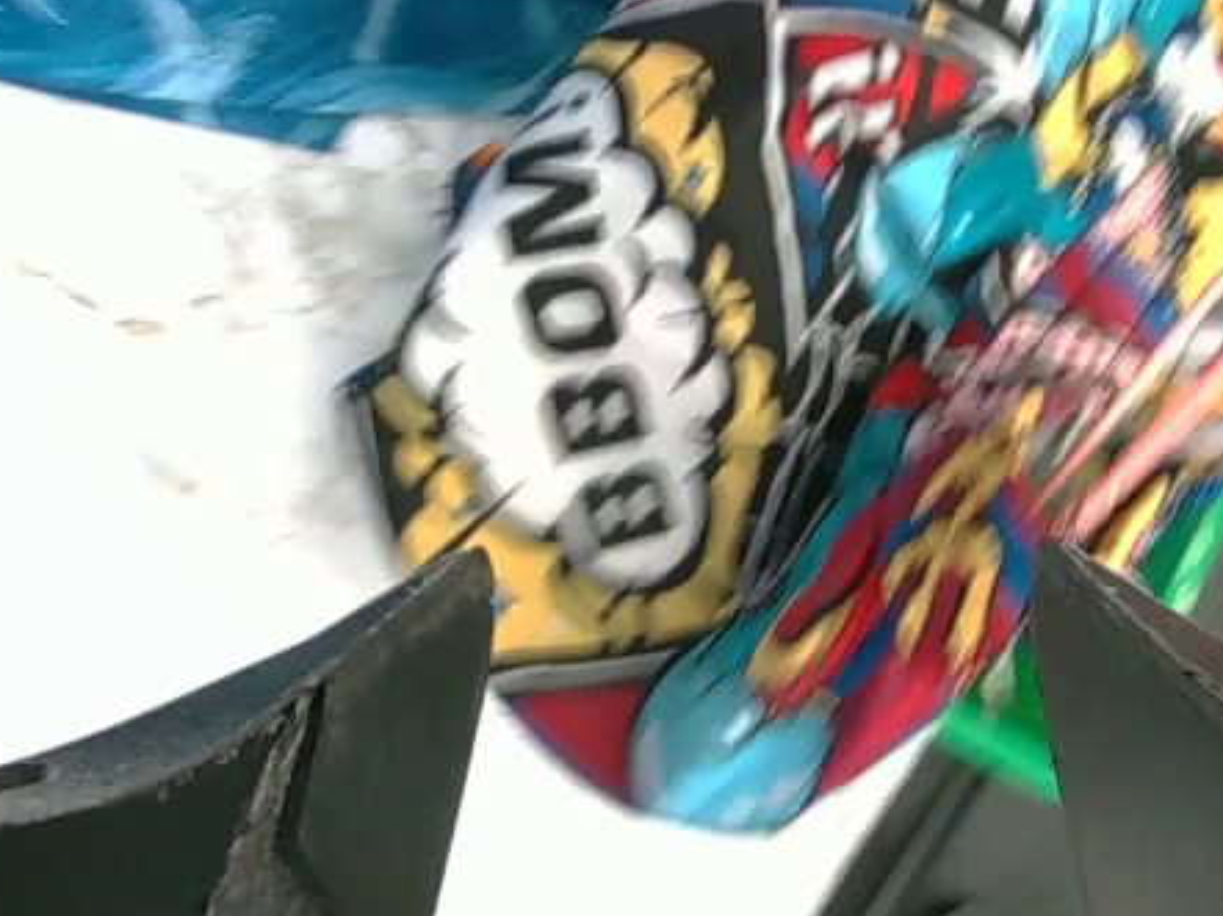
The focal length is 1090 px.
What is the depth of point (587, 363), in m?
0.277
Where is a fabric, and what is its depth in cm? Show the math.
Pixel: (709, 369)
Endpoints: (578, 55), (1104, 394)
Span in pixels = √((1104 - 578)² + (394 - 55)²) = 626 px
Real span ≈ 16.8 cm
Depth = focal length · real span / span in pixels = 1090 · 16.8 / 626 = 29.3 cm
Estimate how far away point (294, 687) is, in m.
0.095
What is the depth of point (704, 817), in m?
0.247
